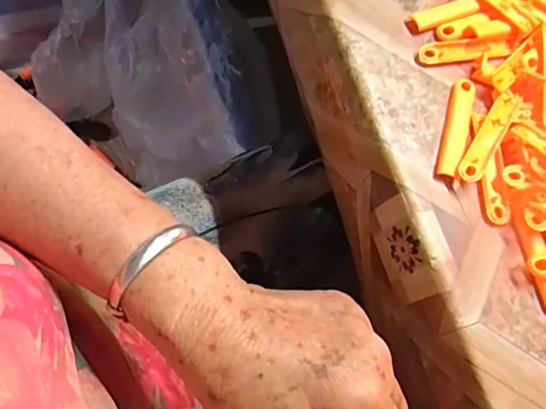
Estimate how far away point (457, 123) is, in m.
0.311
